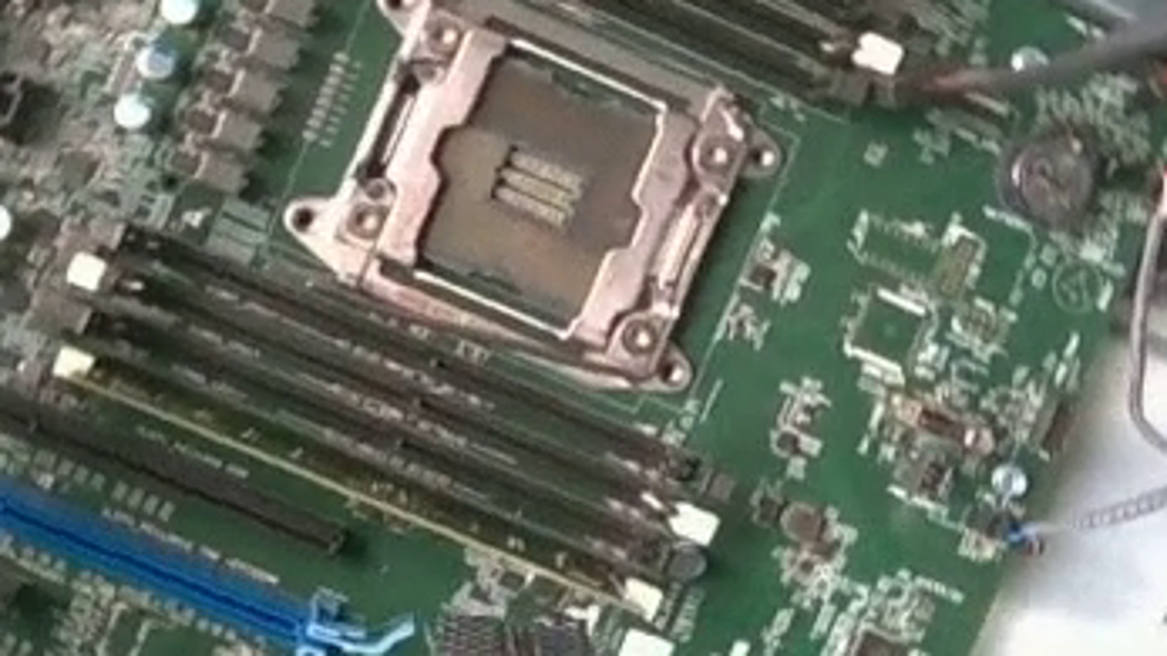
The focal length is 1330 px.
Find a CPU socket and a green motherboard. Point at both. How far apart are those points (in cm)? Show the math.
CPU socket: at (529, 200), depth ~ 31.4 cm
Green motherboard: at (761, 526), depth ~ 31.9 cm
Difference in the image plane ~ 9.7 cm
Depth difference = 31.9 - 31.4 = 0.5 cm
Straight-line distance = sqrt(difference in the image plane**2 + depth difference**2) = sqrt(9.7**2 + 0.5**2) = 9.7 cm
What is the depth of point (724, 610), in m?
0.32
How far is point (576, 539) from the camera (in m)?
0.31
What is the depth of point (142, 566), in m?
0.30
